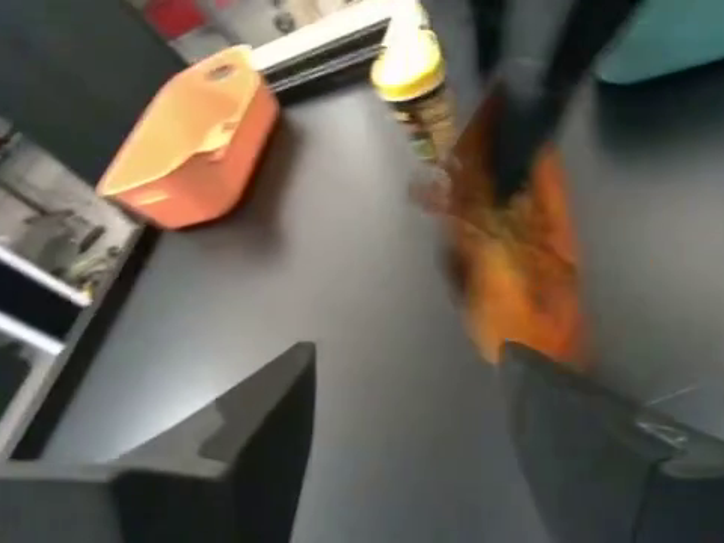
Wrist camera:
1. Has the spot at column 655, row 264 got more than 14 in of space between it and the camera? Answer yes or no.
no
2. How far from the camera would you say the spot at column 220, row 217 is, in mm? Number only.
519
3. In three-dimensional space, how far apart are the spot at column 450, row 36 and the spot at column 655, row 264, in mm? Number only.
186
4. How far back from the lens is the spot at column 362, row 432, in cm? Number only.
28.7
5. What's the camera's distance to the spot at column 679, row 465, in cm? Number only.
5.6
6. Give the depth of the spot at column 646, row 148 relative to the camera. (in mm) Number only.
300
